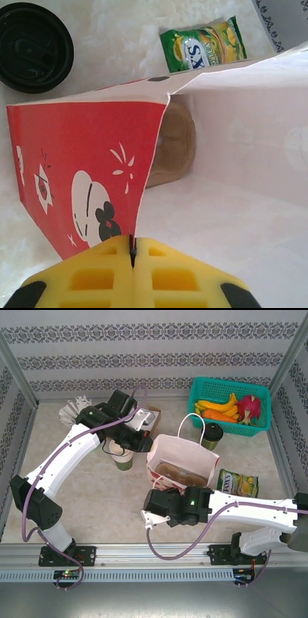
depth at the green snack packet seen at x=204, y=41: 43 cm
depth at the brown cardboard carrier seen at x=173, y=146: 37 cm
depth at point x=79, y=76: 35 cm
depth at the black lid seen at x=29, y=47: 29 cm
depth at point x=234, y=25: 48 cm
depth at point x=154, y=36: 42 cm
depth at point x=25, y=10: 27 cm
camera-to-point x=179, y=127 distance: 37 cm
